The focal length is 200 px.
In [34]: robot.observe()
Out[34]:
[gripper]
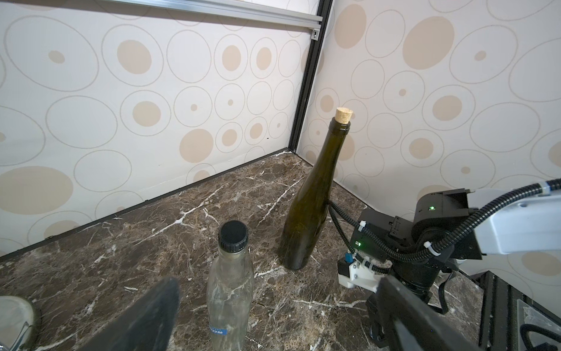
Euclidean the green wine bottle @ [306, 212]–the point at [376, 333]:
24 cm
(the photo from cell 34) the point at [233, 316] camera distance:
25 cm
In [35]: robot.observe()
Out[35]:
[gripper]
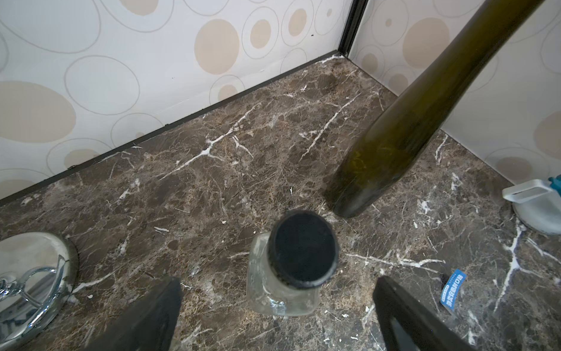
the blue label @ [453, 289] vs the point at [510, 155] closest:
the blue label @ [453, 289]
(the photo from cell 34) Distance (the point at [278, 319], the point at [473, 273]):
60 cm
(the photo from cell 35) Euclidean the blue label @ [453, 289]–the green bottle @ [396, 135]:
29 cm
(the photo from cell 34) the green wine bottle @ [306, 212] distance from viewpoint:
36 cm
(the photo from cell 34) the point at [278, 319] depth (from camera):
38 cm
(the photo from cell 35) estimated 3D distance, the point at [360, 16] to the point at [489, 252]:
62 cm
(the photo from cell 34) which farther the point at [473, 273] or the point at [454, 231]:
the point at [473, 273]
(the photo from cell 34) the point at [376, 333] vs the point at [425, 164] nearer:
the point at [376, 333]
